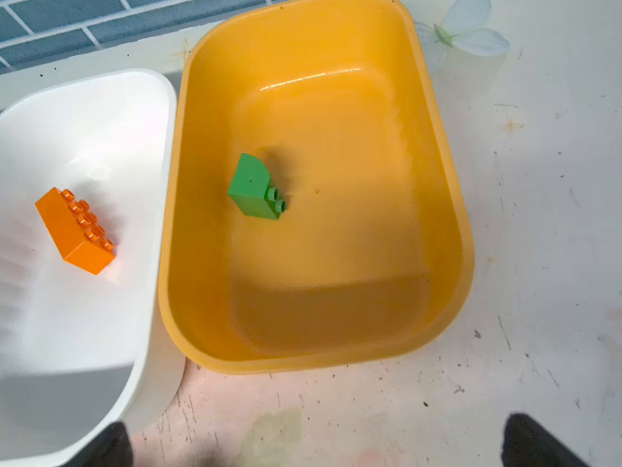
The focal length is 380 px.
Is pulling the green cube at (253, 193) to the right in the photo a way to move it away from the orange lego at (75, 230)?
Yes
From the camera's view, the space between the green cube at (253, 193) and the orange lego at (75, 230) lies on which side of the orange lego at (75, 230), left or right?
Right
